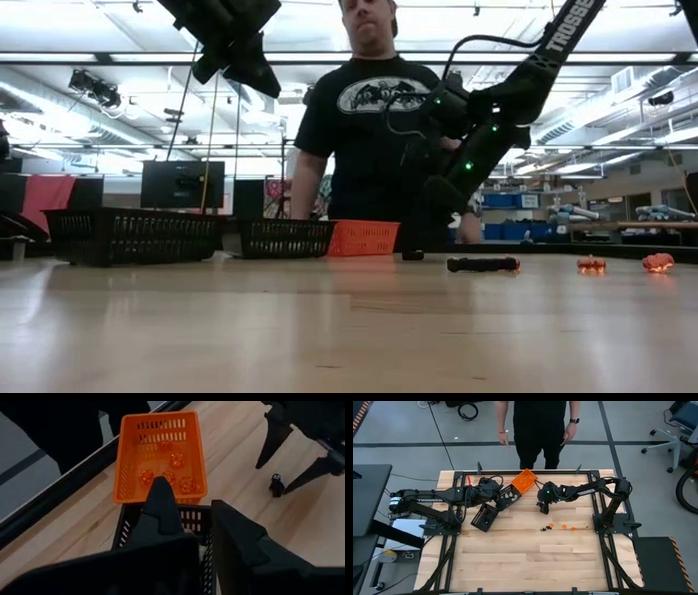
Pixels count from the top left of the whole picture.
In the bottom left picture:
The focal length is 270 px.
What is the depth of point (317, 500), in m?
0.382
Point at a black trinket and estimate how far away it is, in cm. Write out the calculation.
Pixel: (276, 485)
Endpoints: (272, 475), (280, 496)
Apparent size = sqrt((280 - 272)**2 + (496 - 475)**2) = 22 px
Physical size ~ 3.2 cm
Depth = focal length * physical size / apparent size = 270 * 3.2 / 22 = 39.3 cm
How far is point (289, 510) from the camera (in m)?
0.372
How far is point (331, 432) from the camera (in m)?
0.275
